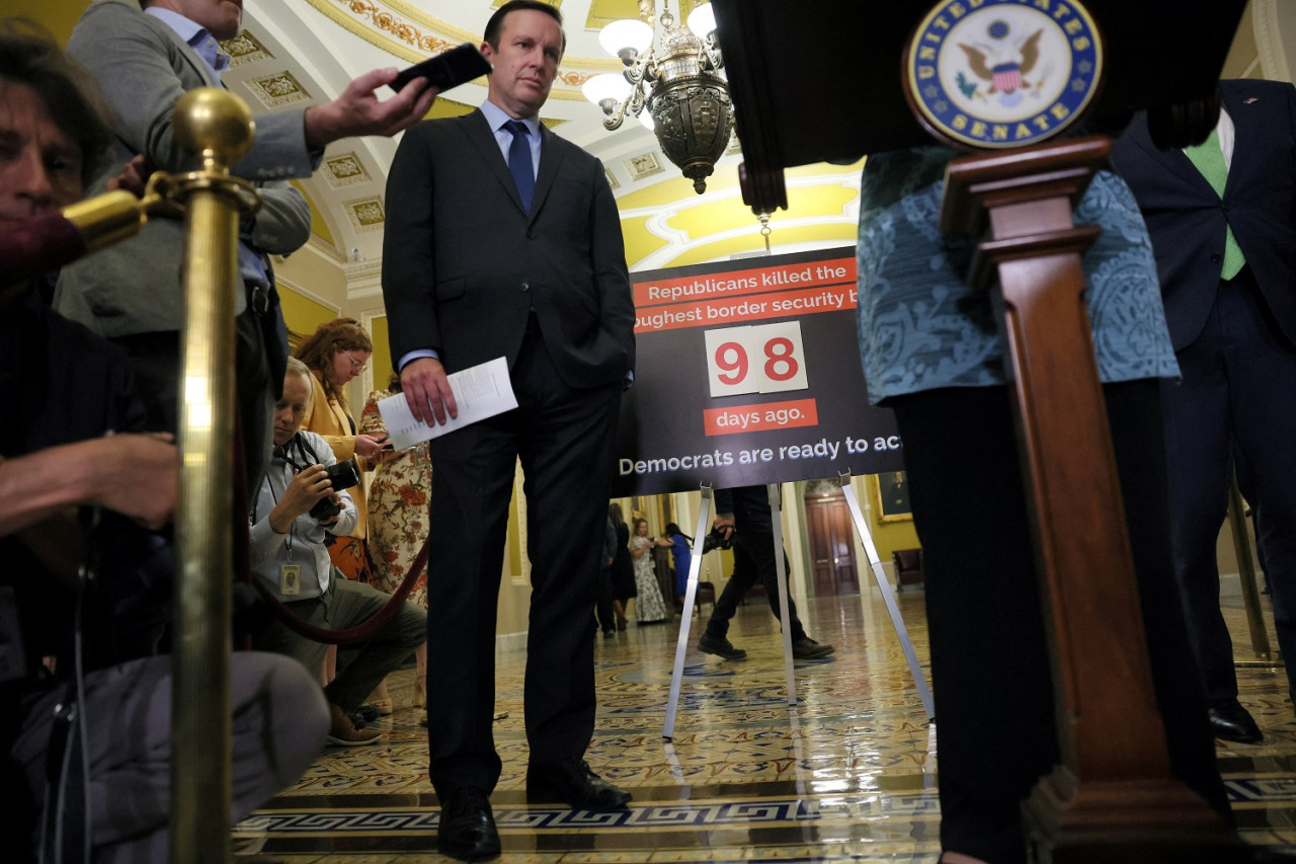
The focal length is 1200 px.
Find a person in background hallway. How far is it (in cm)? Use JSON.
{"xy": [338, 427], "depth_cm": 459.6}
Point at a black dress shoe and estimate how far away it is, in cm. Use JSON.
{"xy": [573, 786], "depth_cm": 264.9}
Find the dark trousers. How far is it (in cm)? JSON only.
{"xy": [1011, 610], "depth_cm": 183.0}
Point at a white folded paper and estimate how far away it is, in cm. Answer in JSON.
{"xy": [468, 398], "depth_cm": 264.4}
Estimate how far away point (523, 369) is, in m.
2.722
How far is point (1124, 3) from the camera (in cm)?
173.1
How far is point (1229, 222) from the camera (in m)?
2.869
